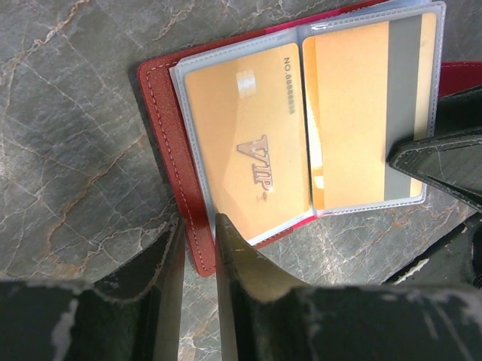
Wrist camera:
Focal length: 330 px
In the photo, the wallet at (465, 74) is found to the right of the gripper.
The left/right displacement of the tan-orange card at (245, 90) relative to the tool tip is 2.0 cm right.
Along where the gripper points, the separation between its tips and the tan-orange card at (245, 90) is 3.3 cm.
